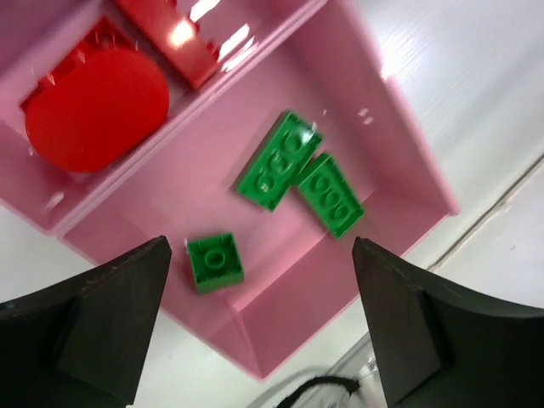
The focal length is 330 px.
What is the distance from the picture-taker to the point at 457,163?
28.7 centimetres

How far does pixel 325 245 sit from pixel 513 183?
205 millimetres

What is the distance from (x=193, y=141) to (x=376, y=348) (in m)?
0.159

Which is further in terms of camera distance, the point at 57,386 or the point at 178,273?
the point at 178,273

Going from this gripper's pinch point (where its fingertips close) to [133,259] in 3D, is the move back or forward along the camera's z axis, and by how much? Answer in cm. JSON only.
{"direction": "back", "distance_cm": 3.4}

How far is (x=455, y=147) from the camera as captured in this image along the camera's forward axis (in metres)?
0.280

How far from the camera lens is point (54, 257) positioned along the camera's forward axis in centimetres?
21.5

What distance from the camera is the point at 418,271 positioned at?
100mm

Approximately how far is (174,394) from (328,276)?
17.3cm

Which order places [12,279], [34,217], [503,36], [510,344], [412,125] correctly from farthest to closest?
[503,36]
[12,279]
[412,125]
[34,217]
[510,344]

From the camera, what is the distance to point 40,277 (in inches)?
8.56

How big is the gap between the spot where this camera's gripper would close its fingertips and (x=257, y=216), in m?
0.096

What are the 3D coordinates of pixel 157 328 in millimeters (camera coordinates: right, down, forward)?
(-91, 96, 255)

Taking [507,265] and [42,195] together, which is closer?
[42,195]

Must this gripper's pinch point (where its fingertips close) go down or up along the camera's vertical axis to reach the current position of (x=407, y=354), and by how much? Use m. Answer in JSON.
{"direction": "down", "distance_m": 0.023}

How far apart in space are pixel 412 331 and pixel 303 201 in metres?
0.167

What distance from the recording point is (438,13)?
0.776ft

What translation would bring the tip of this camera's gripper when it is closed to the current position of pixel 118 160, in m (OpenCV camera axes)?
(-0.065, -0.039, 0.002)

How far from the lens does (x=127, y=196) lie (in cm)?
21.3

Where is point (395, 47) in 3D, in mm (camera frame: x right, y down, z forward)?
(86, -112, 236)

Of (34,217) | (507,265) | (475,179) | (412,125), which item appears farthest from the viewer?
(507,265)

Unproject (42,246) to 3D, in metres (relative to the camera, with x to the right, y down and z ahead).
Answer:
(-0.149, 0.027, 0.211)

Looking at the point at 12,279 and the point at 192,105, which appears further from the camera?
the point at 12,279

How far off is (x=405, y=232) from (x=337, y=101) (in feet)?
0.321

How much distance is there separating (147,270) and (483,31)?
0.947ft

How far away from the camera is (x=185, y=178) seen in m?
0.220

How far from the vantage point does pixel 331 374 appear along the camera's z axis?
1.069ft
